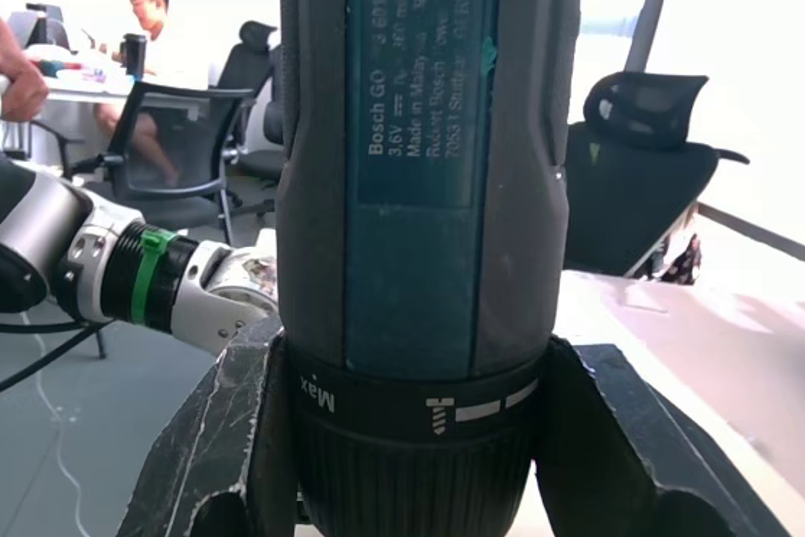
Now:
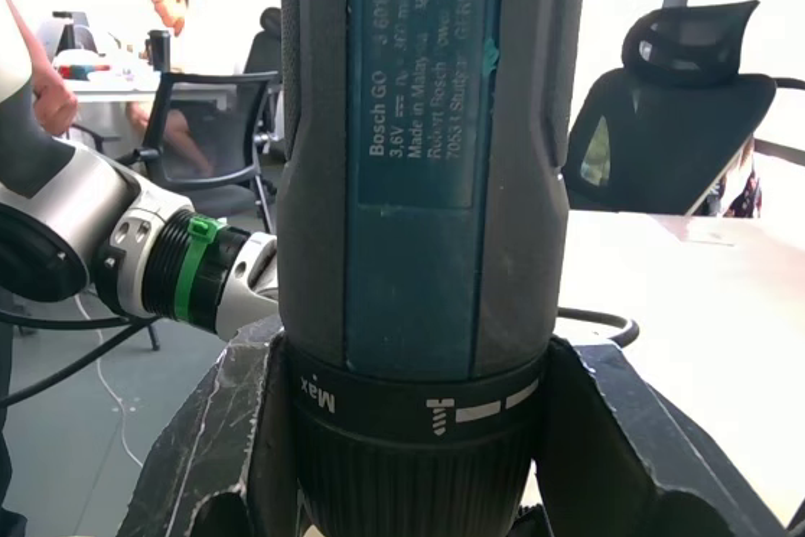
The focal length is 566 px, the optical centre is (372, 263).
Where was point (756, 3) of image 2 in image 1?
[705, 79]
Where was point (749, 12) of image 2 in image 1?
[699, 86]
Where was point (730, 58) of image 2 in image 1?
[680, 126]
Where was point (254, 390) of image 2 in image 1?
on the gripper
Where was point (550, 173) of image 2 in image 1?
on the gripper
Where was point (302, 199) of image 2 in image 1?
on the gripper
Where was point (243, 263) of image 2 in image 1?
moved
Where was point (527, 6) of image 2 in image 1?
on the gripper
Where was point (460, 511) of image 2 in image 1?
on the gripper
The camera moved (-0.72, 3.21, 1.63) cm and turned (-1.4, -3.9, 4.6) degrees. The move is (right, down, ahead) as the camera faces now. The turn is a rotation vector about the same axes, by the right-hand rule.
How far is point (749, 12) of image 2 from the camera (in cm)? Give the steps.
In image 1: (699, 86)
Lens distortion: small
Without the rotation = (699, 86) rotated by (1.4, 3.9, -4.6) degrees = (739, 34)
Parallax in y = 34 - 12 = 22 px
Pixels from centre = 34 - 263 = -229 px
Depth = (focal length * move down - pixels from centre * move ahead) / parallax = (566 * 3.21 - (-229) * 1.63) / 22 = (1816.86 - (-373.27)) / 22 = 2190.13 / 22 = 99.6 cm
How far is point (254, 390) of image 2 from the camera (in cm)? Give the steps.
In image 1: it moves with the camera, so can't triangulate
Estimated depth ~ 6.8 cm
